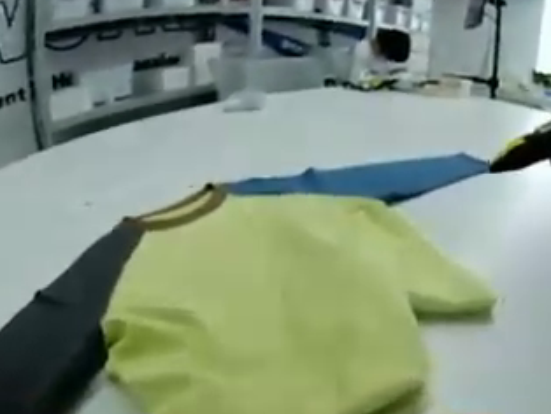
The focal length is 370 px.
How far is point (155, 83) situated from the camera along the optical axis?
2322 millimetres

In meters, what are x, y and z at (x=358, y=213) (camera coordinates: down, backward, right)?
(0.006, -0.393, 0.089)

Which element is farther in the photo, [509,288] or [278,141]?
[278,141]

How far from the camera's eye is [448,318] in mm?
235

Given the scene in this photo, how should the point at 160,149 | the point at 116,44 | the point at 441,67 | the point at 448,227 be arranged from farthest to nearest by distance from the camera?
the point at 441,67 → the point at 116,44 → the point at 160,149 → the point at 448,227

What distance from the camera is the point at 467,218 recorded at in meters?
0.382

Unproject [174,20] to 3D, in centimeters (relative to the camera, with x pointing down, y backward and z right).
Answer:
(-147.2, -260.3, -83.7)

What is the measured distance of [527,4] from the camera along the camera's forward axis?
156.85 inches

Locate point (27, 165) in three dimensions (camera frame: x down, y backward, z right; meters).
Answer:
(-0.121, -0.764, -0.614)

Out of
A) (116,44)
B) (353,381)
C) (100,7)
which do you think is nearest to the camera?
(353,381)

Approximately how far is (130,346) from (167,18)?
280.2 cm

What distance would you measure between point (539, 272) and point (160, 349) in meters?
0.323

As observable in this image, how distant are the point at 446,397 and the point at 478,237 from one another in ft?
0.706

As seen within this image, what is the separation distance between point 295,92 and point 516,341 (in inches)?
54.80

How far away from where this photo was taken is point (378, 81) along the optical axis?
1498 mm

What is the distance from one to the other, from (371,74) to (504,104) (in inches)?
25.53

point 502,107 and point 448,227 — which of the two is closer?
point 448,227

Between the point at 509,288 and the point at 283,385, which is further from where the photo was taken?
the point at 509,288

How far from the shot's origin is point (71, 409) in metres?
0.179

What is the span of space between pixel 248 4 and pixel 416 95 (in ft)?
5.735

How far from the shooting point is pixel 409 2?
13.450 feet

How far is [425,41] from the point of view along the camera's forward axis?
4.303 meters

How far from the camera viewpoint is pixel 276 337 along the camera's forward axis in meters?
0.229
